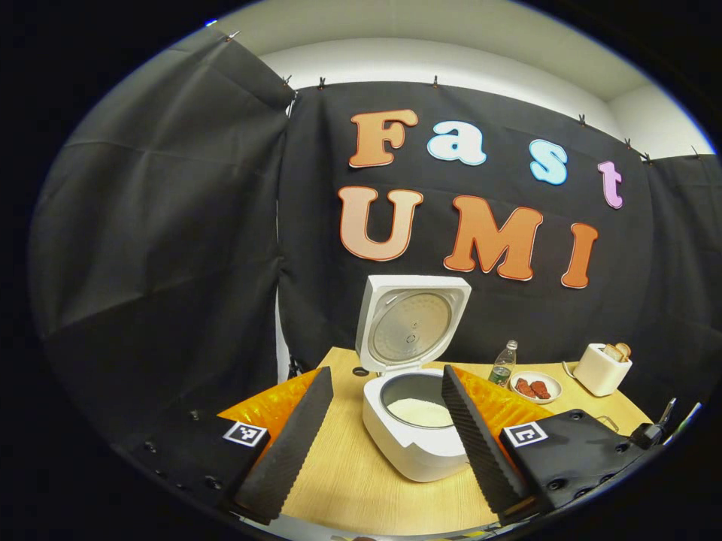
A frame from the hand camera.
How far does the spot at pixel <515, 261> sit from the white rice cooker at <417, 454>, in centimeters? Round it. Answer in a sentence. It's about 79cm.
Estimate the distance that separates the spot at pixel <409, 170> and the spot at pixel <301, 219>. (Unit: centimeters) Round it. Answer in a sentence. That's roughly 48cm.
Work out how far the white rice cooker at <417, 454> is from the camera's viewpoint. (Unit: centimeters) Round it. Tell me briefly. About 24cm.
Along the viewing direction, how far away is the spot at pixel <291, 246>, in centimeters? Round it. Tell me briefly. 97cm.
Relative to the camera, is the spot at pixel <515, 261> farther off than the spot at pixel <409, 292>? Yes
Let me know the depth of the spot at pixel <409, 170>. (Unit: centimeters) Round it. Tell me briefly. About 82cm from the camera.
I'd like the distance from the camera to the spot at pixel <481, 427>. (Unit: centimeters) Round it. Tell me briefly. Close to 7cm.
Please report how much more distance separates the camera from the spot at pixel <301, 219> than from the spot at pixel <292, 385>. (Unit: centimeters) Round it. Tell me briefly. By about 83cm.
